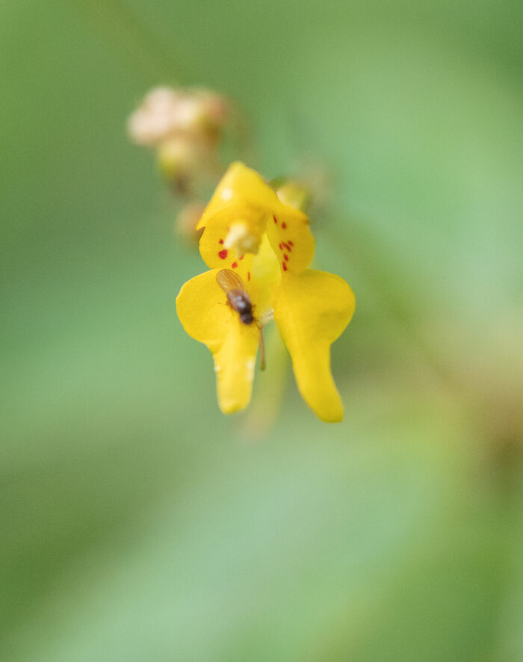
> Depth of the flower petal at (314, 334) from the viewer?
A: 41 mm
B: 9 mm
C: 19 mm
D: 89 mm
D
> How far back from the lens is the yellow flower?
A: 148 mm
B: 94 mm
B
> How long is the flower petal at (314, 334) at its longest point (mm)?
12 mm
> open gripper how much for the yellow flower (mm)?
13 mm
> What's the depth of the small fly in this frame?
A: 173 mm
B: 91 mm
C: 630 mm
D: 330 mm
B
